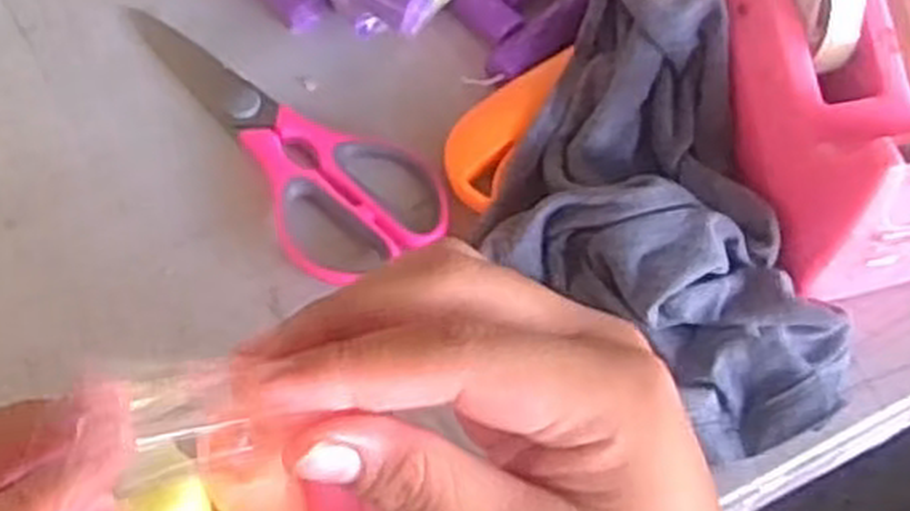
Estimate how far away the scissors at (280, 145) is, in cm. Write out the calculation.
Edges: (129, 23), (443, 193)
True size across the view ≈ 17.4 cm
Size in the image = √((443 − 129)² + (193 − 23)²) = 357 px
Focal length ≈ 1030 px
Depth = focal length × true size / size in the image = 1030 × 17.4 / 357 = 50.2 cm
